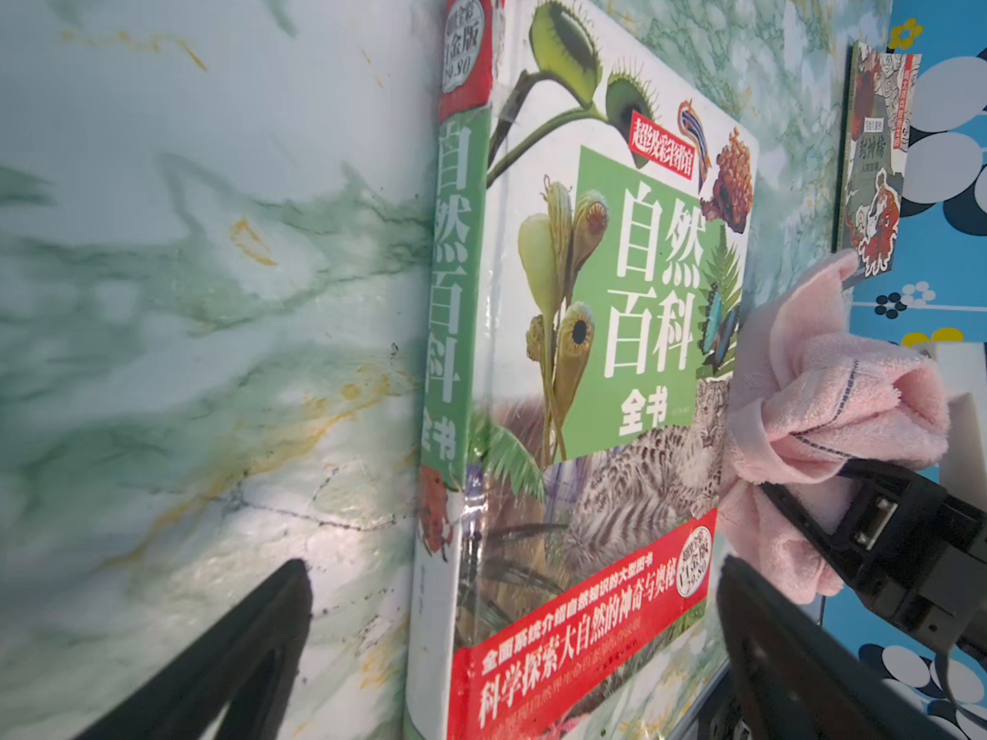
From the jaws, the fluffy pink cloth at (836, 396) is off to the right as seen in the photo.
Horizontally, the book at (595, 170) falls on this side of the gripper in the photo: right
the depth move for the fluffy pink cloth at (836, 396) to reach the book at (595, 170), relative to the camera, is closer
